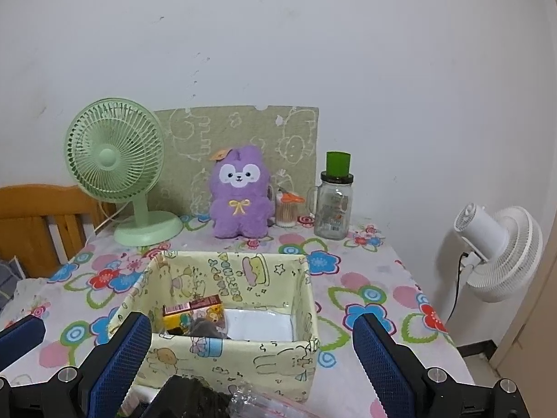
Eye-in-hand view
- From what you can see on screen, is the box located at <247, 280> up or down from the plush toy located at <242, 208>? Return JSON.
- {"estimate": "down"}
- Would the plush toy located at <242, 208> be narrow enough to fit between fingers spread 11 inches apart? Return JSON.
- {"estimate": true}
- Thinking about the plush toy located at <242, 208>, would the box located at <247, 280> need to go farther away from the camera or closer to the camera to end up in the same spot? Return JSON.
- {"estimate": "farther"}
